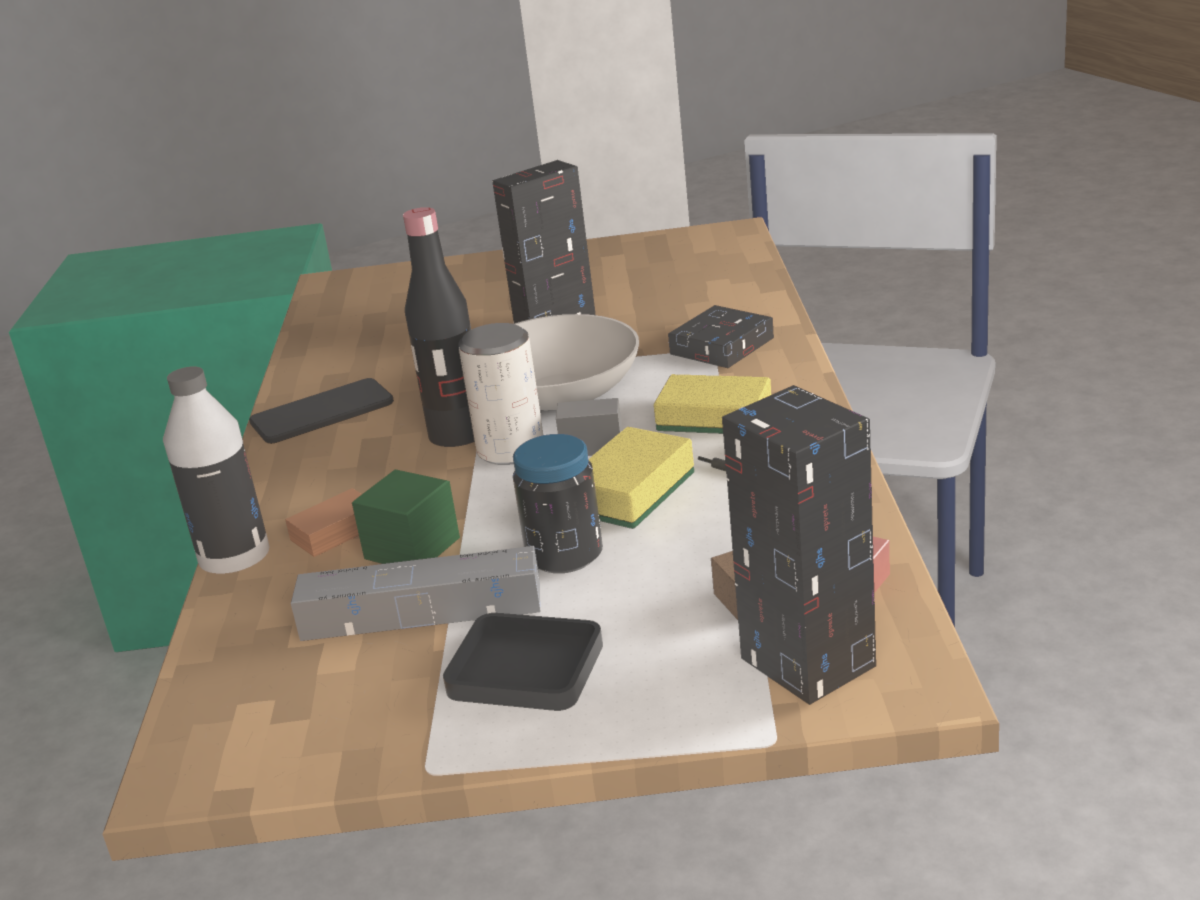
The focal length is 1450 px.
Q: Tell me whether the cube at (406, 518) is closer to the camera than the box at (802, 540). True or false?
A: false
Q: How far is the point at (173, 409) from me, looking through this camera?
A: 122 cm
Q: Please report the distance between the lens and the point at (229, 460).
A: 123 cm
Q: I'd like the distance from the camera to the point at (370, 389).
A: 155 cm
